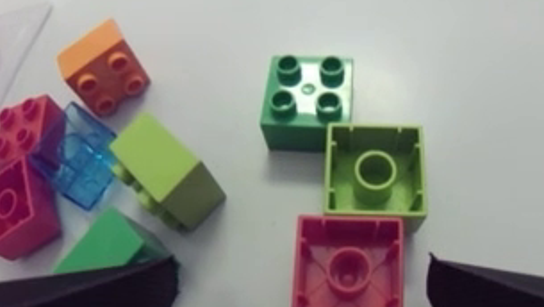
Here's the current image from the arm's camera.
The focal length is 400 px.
Along the viewing direction, how far away is point (x=164, y=163), in cm? A rough figure will do. Answer in JSON. -> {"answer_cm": 13}
For my depth test, please say which of the red brick @ (x=346, y=270) and the green brick @ (x=309, y=90) is the farther object. Answer in JSON. -> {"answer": "green brick"}
Which one's nearer, the lime hollow brick @ (x=375, y=166) or point (x=370, y=84)? Answer in JSON. -> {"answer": "lime hollow brick @ (x=375, y=166)"}
